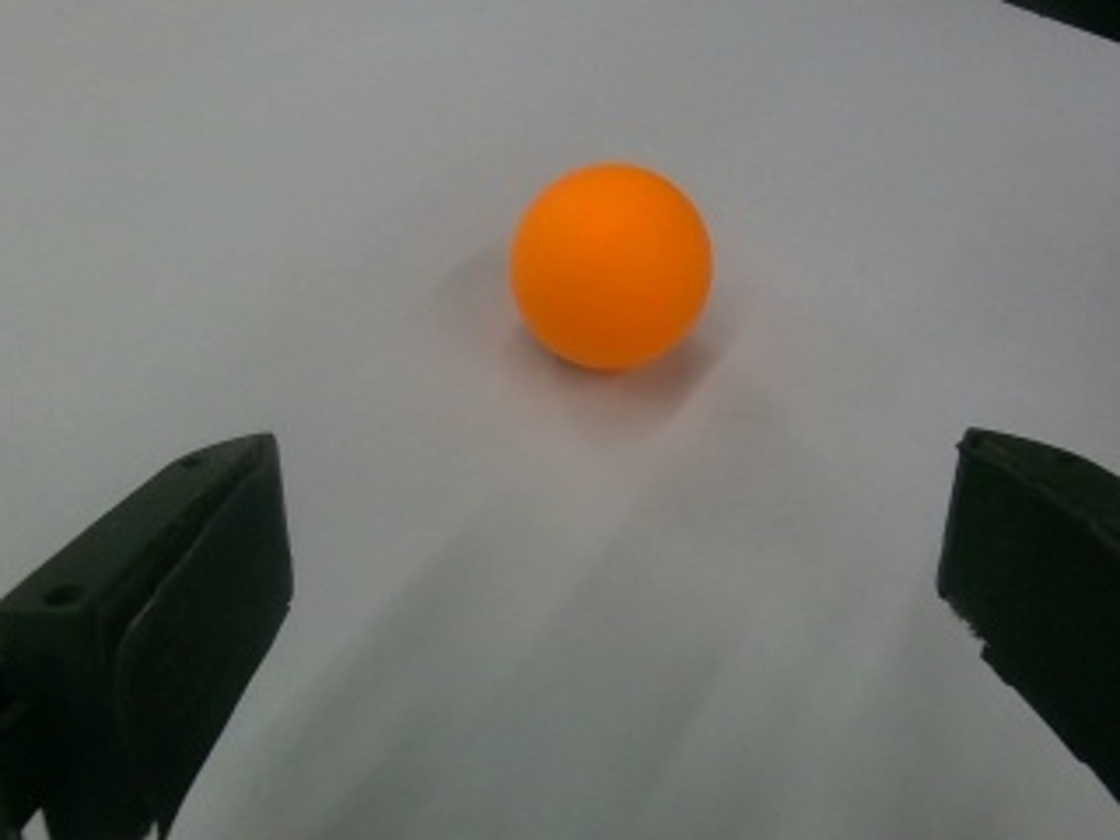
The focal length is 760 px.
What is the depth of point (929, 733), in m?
0.123
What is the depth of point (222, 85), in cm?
21.3
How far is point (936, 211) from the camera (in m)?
0.203
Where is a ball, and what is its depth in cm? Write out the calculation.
Location: (610, 267)
Endpoints: (564, 360), (656, 175)
Apparent span = √((656 - 564)² + (360 - 175)²) = 207 px
True span ≈ 3.8 cm
Depth = focal length · true span / apparent span = 760 · 3.8 / 207 = 14.0 cm
